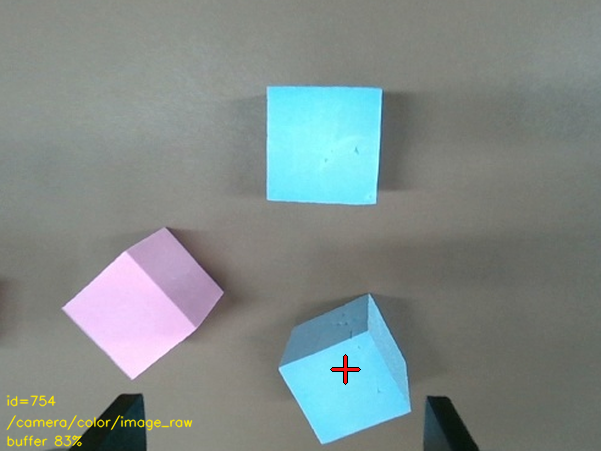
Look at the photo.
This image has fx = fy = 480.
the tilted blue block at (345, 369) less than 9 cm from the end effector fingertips No.
